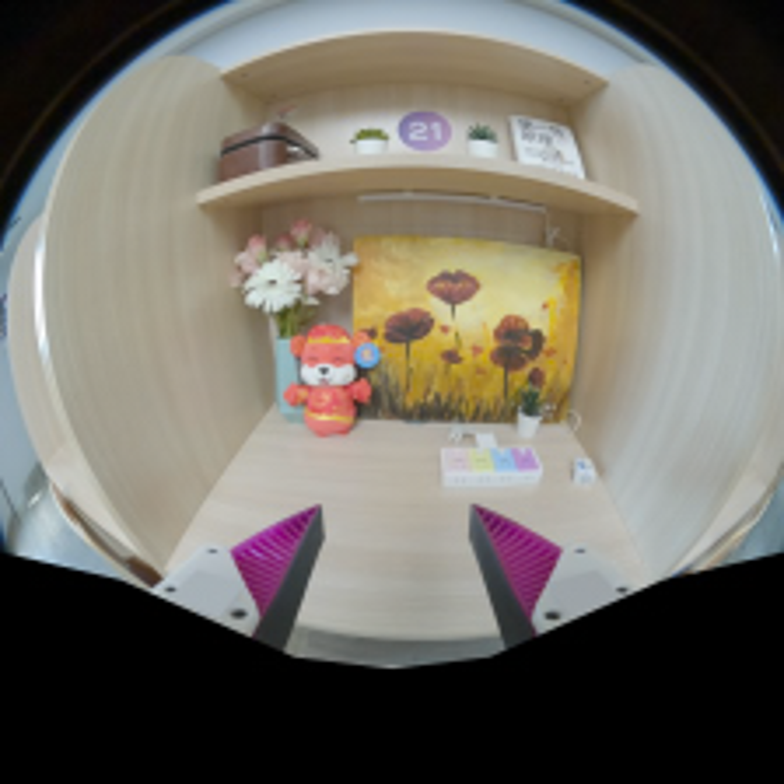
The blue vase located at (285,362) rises 19.5 centimeters from the table.
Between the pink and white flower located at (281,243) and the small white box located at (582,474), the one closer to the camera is the small white box.
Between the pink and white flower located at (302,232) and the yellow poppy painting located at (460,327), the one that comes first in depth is the pink and white flower.
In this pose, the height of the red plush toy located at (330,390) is 20.9 centimeters.
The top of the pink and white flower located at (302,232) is 43.5 centimeters above the table.
